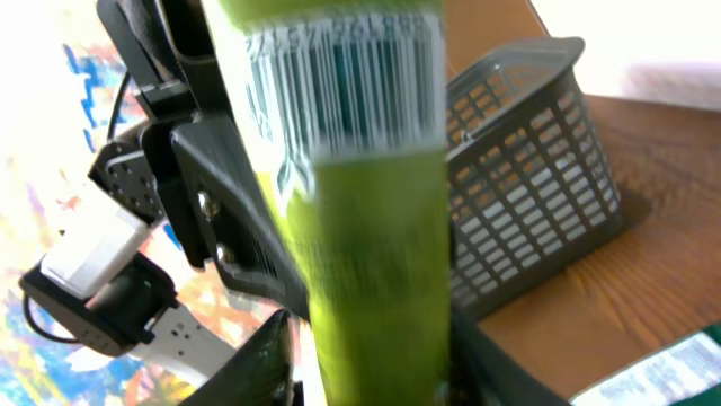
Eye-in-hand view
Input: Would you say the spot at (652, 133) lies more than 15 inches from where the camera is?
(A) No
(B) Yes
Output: (B)
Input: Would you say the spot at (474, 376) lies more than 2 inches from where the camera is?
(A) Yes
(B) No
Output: (A)
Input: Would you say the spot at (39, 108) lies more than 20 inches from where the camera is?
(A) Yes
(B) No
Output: (A)
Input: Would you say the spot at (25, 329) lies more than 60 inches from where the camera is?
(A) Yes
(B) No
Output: (B)
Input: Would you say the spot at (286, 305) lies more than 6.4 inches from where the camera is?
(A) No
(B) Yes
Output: (A)
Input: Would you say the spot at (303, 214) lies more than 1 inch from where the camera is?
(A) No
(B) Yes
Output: (B)
